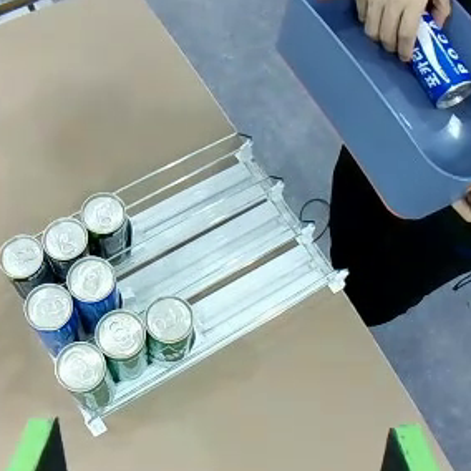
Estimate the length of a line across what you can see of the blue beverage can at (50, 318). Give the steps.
True size ≈ 4.9 cm
Edge pixels: (33, 329), (72, 304)
Size in pixels = √((72 − 33)² + (329 − 304)²) = 46 px
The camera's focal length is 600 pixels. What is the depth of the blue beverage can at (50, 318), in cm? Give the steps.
Depth = focal length × true size ÷ size in pixels = 600 × 4.9 ÷ 46 = 63.9 cm
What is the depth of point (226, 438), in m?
0.706
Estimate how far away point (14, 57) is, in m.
0.890
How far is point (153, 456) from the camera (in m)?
0.692
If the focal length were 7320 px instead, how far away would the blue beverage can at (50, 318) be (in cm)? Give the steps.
Depth = focal length × true size ÷ size in pixels = 7320 × 4.9 ÷ 46 = 779.7 cm
